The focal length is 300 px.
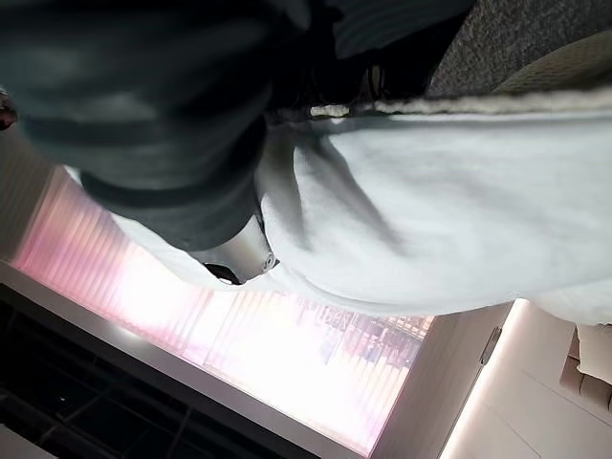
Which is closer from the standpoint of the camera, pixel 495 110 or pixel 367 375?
pixel 495 110

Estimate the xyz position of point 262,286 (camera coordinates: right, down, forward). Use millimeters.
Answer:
(-12, 18, 129)

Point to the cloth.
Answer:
[430,211]

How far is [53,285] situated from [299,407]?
63.29 inches

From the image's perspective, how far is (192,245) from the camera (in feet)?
0.29

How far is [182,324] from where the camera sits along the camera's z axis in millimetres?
1730

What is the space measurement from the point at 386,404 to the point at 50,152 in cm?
225.3

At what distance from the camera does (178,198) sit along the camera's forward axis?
0.08 m

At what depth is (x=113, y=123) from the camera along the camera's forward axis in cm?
6.1

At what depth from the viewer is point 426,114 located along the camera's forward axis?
0.250 ft

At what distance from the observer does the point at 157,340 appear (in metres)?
1.75

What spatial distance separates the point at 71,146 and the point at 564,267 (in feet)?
0.42

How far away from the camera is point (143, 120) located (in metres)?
0.06

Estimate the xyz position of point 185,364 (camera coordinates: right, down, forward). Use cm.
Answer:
(-61.0, 69.3, 174.9)

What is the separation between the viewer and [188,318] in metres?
1.73

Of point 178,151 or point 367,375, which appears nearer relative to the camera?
point 178,151

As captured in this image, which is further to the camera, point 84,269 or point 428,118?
point 84,269
